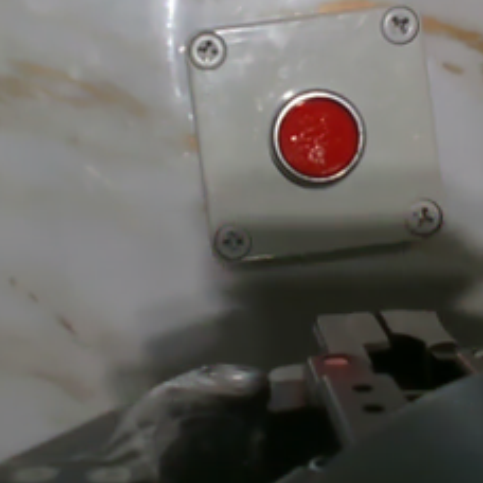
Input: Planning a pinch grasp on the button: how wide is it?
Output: 26 millimetres.
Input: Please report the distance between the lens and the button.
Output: 289 millimetres.
